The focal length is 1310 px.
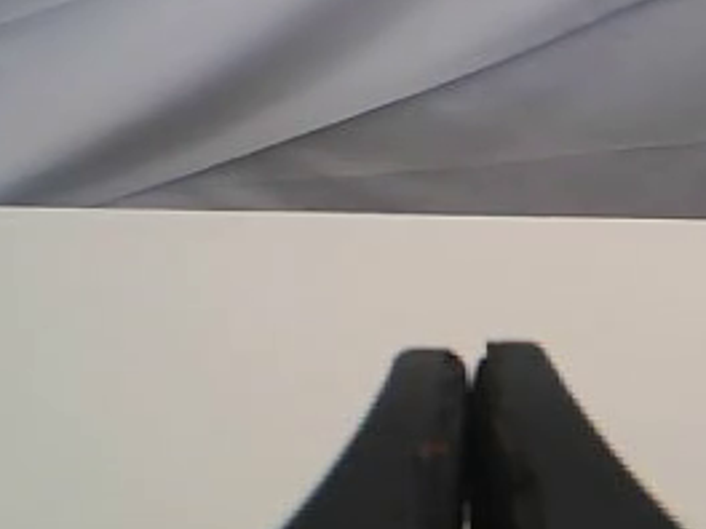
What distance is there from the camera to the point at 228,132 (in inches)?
43.64

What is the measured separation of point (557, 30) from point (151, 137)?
0.349 meters

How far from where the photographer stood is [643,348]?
0.546 m

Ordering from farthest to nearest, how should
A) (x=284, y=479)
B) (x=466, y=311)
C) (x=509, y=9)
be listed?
(x=509, y=9)
(x=466, y=311)
(x=284, y=479)

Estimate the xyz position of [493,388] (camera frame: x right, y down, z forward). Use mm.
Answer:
(11, 10, 107)

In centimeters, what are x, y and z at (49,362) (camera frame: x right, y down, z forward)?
(-12.3, 3.9, 55.7)

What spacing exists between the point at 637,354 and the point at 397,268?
128 millimetres

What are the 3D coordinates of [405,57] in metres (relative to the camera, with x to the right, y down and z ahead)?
(0.043, -0.171, 1.078)

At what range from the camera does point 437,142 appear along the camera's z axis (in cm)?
111.5

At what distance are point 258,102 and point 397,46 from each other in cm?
12.5

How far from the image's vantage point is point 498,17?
105.8 cm

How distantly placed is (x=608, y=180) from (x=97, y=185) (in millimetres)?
433

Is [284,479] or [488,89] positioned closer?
[284,479]

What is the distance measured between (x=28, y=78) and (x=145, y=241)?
474 mm

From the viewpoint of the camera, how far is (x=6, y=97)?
1.075m

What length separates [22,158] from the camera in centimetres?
109.9

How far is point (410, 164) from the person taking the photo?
1.127 metres

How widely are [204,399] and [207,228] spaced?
0.146 meters

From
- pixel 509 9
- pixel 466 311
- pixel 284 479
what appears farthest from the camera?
pixel 509 9

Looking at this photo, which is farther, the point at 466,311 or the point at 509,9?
the point at 509,9

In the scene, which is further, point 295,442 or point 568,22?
point 568,22

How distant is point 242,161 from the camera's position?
1.125 metres

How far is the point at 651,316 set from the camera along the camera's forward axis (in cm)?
57.1
